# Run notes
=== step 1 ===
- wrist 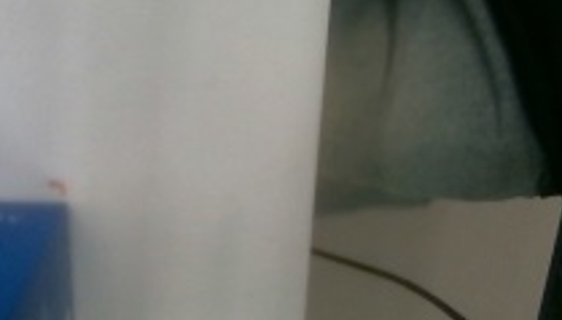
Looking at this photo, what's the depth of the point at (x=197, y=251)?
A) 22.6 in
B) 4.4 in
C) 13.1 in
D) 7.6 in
C
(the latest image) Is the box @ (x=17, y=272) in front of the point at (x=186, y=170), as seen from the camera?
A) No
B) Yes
B
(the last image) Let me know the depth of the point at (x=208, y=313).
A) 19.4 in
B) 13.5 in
B
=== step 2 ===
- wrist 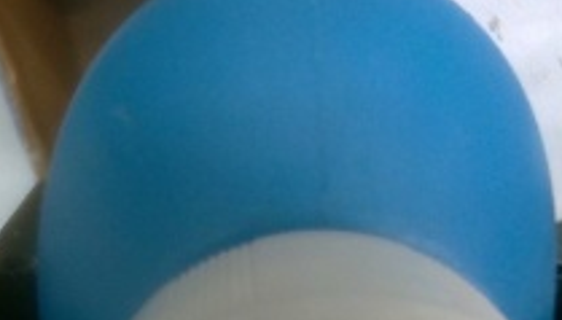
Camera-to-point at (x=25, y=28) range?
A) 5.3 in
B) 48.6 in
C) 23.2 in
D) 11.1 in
D
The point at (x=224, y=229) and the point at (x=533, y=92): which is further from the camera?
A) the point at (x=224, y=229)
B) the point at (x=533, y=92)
B
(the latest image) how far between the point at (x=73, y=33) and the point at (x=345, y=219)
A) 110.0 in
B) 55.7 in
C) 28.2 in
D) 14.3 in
D
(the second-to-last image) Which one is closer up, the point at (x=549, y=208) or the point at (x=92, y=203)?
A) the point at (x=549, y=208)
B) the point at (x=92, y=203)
B
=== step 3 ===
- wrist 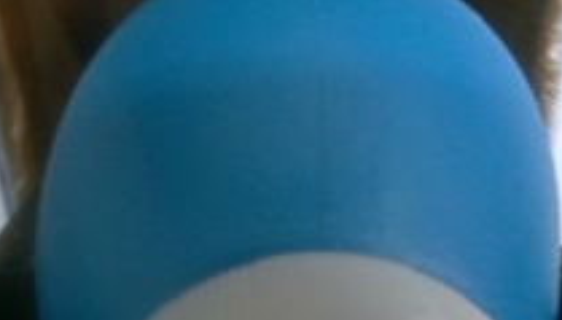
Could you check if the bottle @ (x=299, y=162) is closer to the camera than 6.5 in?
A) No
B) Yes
B
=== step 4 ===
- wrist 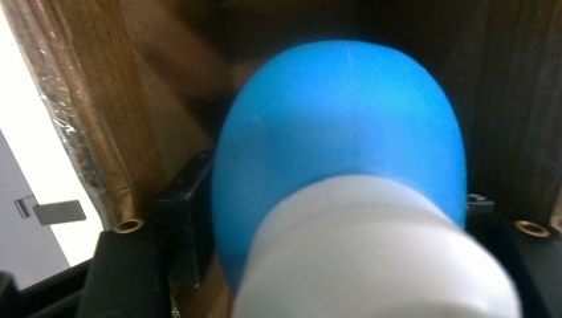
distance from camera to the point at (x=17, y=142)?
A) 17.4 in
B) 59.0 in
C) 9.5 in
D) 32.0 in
C
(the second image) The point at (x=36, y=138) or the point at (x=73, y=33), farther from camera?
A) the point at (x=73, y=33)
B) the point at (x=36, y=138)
A
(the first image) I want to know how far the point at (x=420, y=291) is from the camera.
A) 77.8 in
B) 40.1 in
B
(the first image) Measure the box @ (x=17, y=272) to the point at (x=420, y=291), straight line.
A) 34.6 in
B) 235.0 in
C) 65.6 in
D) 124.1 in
A
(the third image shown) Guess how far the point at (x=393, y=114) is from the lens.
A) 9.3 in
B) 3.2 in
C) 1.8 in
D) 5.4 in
B
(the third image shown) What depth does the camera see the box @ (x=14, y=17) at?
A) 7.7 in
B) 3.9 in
B
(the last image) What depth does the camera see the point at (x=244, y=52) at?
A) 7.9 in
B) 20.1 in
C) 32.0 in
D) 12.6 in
A
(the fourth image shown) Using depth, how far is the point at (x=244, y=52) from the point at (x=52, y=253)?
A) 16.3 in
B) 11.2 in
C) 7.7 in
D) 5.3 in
B
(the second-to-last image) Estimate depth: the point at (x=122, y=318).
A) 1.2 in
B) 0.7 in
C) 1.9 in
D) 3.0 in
D
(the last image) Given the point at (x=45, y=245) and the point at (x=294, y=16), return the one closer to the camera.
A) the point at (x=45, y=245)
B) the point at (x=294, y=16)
B
